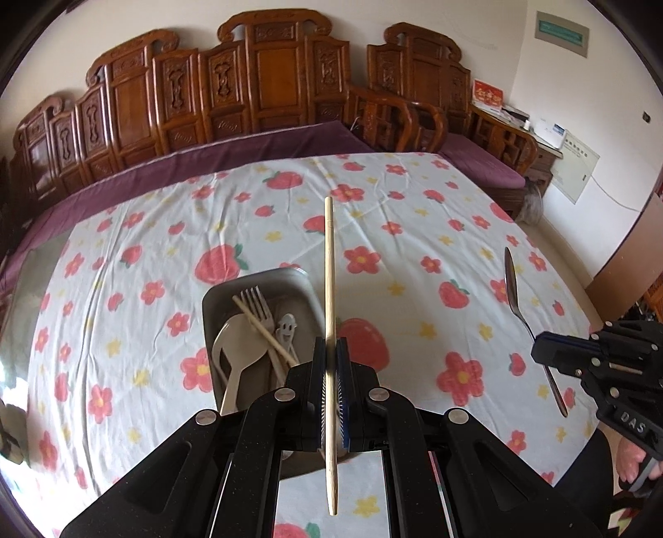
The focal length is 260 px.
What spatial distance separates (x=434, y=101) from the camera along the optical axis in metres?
1.094

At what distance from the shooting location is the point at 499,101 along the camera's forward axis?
1.102m

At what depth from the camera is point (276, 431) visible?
0.216ft

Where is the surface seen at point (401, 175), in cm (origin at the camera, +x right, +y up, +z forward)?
(16.8, 25.3, 55.2)

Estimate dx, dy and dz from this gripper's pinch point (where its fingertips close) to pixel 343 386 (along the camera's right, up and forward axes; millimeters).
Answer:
(5, -4, -43)

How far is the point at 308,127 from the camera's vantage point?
100.5 cm

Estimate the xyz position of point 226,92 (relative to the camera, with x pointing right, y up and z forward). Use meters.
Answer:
(-0.466, 0.843, 0.828)

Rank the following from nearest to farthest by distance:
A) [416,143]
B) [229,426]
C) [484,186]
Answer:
[229,426] < [416,143] < [484,186]

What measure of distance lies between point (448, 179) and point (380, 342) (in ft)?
1.632

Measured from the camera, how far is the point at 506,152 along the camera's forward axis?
1.022 m

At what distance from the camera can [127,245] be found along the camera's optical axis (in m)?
0.369

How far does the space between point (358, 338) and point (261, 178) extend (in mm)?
403

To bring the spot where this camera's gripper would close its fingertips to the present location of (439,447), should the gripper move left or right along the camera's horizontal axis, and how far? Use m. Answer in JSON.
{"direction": "right", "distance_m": 0.033}

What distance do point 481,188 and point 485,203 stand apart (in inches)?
17.60

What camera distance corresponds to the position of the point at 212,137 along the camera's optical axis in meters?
0.945

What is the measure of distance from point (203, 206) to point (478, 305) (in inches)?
20.18

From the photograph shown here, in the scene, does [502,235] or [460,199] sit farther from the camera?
[460,199]

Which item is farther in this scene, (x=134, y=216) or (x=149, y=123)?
(x=149, y=123)

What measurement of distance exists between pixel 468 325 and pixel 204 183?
58.0cm

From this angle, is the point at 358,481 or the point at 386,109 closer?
the point at 358,481

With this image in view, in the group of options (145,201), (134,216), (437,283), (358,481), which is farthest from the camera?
(145,201)

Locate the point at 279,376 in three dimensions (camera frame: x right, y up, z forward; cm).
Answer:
(-5.2, -9.7, 24.6)

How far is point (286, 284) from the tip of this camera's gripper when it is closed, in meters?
0.178

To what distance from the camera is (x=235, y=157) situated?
811mm

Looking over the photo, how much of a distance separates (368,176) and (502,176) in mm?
792

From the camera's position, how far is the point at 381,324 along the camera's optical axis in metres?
0.307

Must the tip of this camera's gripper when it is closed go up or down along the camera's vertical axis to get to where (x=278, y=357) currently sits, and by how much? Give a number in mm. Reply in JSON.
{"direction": "down", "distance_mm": 45}
